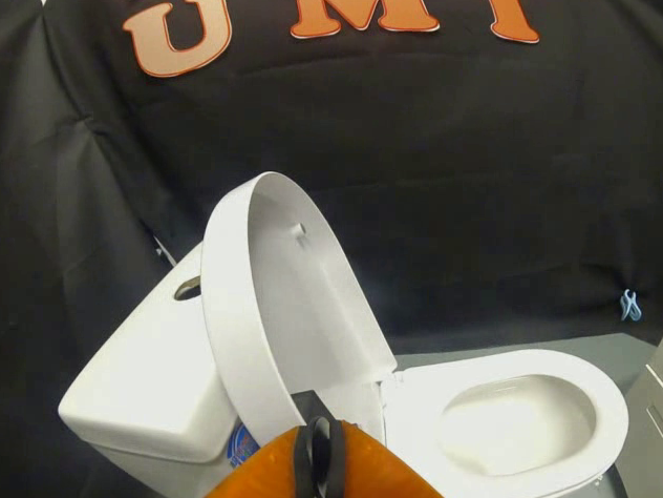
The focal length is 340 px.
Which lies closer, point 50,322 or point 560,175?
point 50,322

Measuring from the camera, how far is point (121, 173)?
788 millimetres

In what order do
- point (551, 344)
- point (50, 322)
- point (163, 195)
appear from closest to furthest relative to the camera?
point (50, 322)
point (163, 195)
point (551, 344)

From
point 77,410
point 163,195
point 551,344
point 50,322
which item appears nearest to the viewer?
point 77,410

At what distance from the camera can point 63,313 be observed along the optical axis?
1.952ft

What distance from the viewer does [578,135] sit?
71.8 cm

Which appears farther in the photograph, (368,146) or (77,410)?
(368,146)

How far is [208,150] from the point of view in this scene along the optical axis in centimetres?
84.8

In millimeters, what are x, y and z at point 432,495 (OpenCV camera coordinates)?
(32, 83, 74)

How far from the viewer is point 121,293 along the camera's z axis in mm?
748

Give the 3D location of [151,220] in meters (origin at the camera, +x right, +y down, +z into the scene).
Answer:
(-0.501, -0.108, 0.872)

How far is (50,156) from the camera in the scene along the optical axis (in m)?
0.590

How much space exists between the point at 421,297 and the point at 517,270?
0.330 m

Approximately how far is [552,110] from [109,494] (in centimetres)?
164.1

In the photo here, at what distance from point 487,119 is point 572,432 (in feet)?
2.617

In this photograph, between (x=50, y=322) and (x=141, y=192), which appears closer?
(x=50, y=322)

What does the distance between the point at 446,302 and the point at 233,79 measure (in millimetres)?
970

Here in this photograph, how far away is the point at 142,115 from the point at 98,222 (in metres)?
0.367

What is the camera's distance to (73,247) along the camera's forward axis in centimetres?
64.4

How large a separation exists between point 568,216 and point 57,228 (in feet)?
4.431

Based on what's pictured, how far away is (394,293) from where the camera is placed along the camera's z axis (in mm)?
1057

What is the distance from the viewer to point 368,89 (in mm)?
736

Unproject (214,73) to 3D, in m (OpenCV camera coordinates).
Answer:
(-0.284, -0.522, 0.726)
